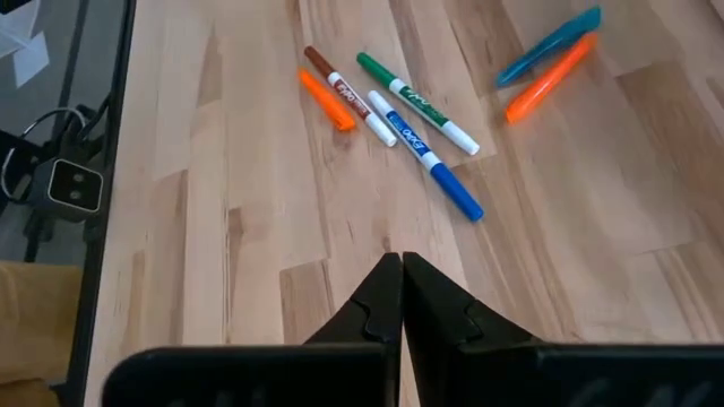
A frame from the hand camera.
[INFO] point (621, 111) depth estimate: 9.4 in
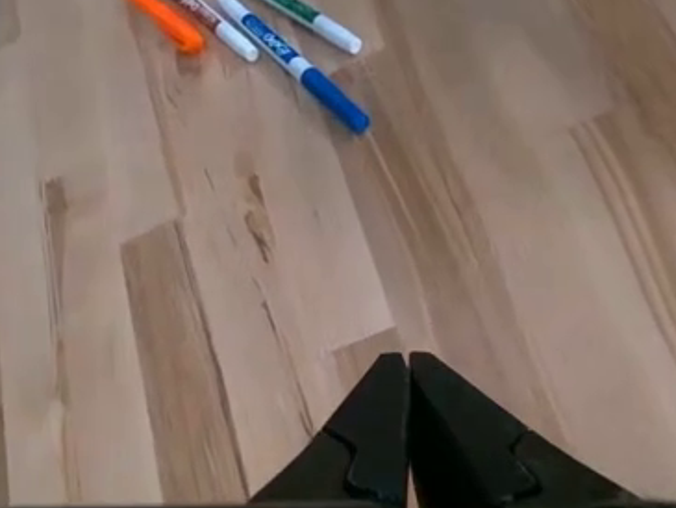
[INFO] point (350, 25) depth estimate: 13.0 in
